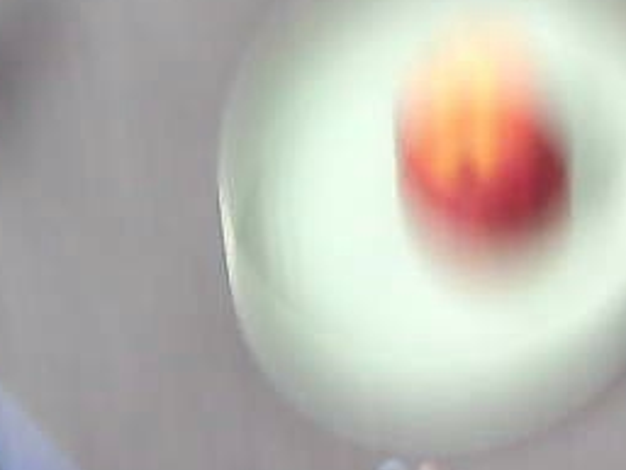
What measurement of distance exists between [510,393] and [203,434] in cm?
13.1

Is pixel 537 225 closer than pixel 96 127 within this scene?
Yes

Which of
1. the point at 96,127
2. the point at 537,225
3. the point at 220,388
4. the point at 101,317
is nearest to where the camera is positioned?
the point at 537,225

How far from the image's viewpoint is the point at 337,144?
0.518 m

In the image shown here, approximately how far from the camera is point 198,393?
47.6 cm

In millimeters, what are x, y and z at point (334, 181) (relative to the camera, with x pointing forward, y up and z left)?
(508, 25, -10)

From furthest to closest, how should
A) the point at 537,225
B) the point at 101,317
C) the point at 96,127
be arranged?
1. the point at 96,127
2. the point at 101,317
3. the point at 537,225

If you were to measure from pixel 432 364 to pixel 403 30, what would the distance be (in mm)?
179

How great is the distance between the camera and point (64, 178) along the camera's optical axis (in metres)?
0.552

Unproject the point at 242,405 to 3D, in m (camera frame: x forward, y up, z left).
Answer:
(0.468, -0.073, 0.030)

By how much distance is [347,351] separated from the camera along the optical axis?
18.21 inches

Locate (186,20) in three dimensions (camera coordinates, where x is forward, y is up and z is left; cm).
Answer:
(58.1, 11.0, 6.4)

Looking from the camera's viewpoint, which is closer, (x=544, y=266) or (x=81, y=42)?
(x=544, y=266)

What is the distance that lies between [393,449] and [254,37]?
0.232 meters

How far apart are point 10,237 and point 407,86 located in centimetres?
20.3

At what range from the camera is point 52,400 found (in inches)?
19.42

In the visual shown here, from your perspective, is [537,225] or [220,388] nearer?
[537,225]

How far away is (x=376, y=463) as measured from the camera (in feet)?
1.441

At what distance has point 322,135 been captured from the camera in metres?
0.524

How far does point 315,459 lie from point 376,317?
2.57 inches

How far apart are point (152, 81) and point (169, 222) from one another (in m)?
0.085

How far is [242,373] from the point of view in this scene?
47.5 centimetres

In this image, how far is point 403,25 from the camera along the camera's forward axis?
54.2 centimetres
